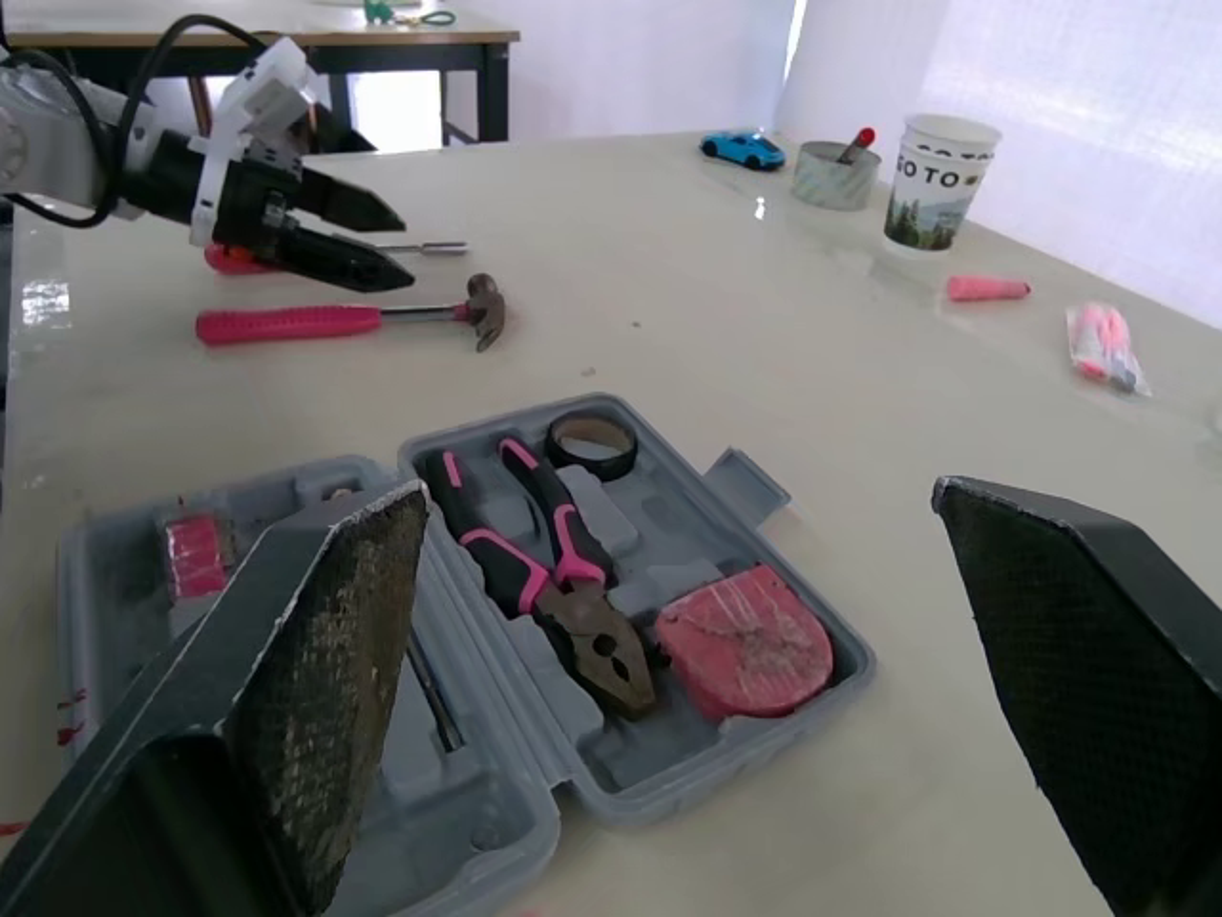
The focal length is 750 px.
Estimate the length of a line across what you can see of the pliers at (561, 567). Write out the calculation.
Actual size ≈ 4.6 cm
Endpoints: (500, 607), (598, 544)
Size in the image = sqrt((598 - 500)^2 + (607 - 544)^2) = 117 px
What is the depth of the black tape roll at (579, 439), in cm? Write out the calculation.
Actual size ≈ 4.5 cm
Endpoints: (548, 430), (637, 458)
Size in the image = sqrt((637 - 548)^2 + (458 - 430)^2) = 93 px
Depth = focal length * actual size / size in the image = 750 * 4.5 / 93 = 36.3 cm
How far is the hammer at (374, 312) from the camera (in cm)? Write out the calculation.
Actual size ≈ 17.3 cm
Endpoints: (203, 312), (505, 312)
Size in the image = 505 - 203 = 302 px
Depth = focal length * actual size / size in the image = 750 * 17.3 / 302 = 43.0 cm
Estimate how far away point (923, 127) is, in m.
0.568
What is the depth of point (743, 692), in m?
0.246
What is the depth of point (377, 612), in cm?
8.1
